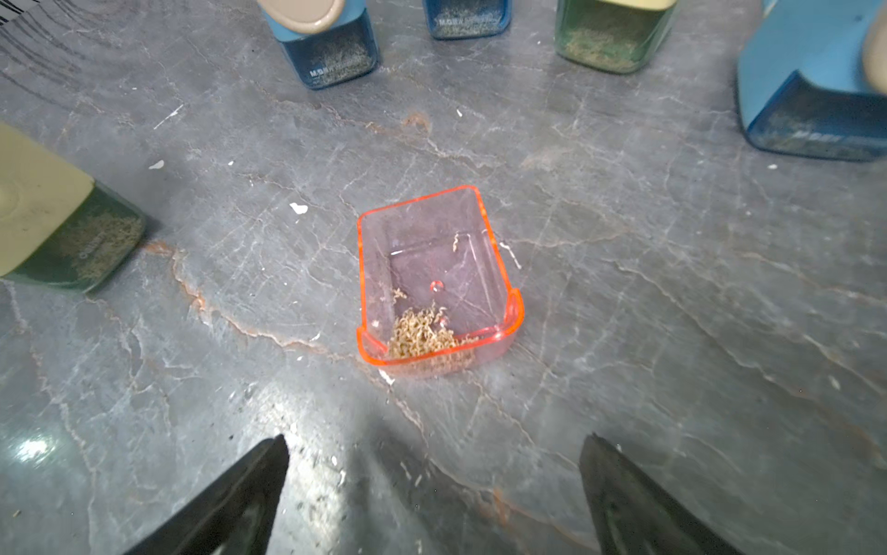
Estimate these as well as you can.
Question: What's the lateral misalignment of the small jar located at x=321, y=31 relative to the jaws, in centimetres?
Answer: 6.5 centimetres to the left

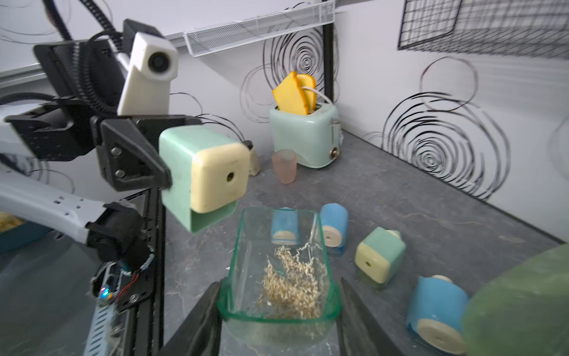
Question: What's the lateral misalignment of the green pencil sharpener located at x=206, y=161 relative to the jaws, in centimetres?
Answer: 5.4 centimetres to the left

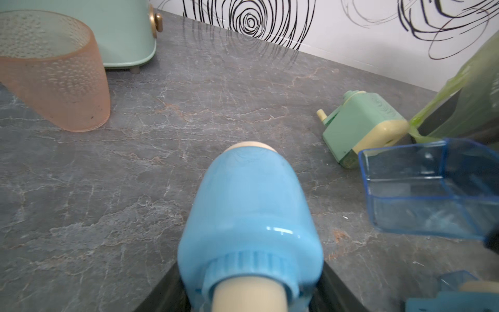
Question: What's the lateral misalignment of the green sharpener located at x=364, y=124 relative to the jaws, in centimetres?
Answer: 13.8 centimetres to the right

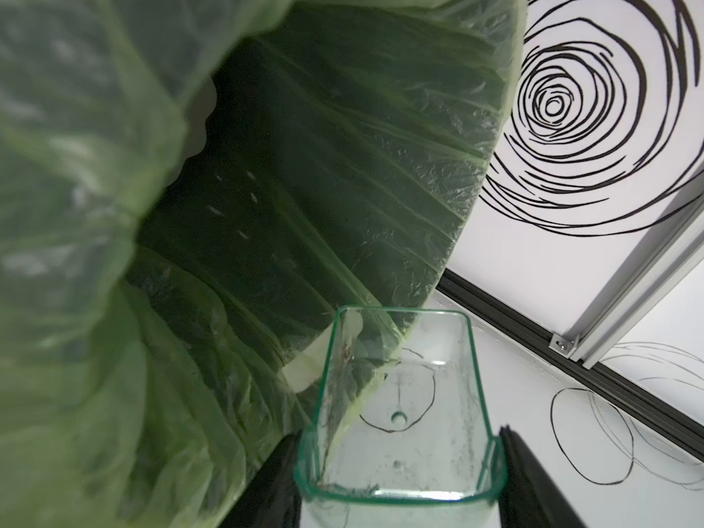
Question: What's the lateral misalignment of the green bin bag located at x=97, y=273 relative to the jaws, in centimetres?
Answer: 3.9 centimetres to the left

